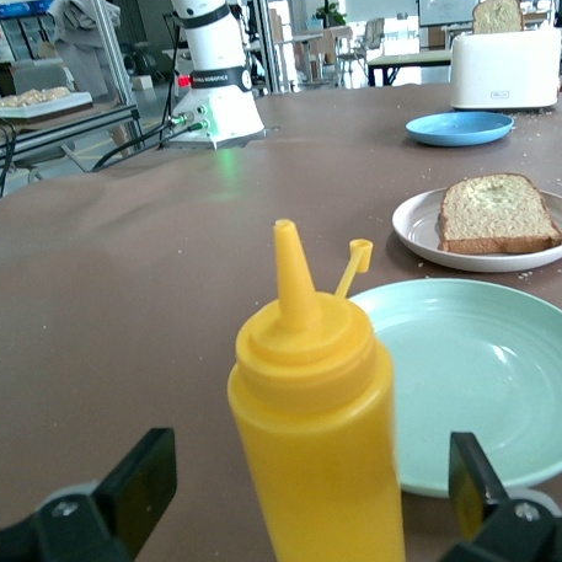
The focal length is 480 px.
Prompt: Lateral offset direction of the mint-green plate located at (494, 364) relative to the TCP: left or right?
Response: Right.

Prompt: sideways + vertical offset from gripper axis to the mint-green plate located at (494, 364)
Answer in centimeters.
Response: Right 11.3 cm and down 2.5 cm.

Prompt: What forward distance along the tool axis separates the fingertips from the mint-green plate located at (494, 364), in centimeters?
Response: Approximately 16.0 cm.

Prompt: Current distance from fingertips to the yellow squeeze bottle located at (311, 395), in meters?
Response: Approximately 0.055 m.

